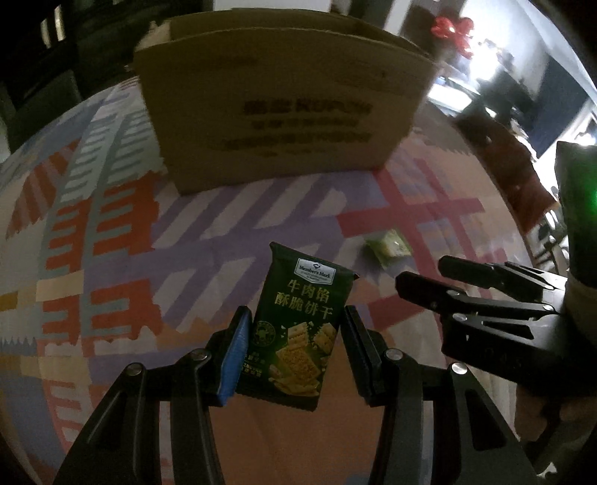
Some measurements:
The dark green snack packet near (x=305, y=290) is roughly 43 millimetres across.
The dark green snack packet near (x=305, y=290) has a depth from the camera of 116 millimetres.
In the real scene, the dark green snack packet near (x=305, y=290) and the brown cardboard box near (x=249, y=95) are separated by 130 millimetres, point to point.
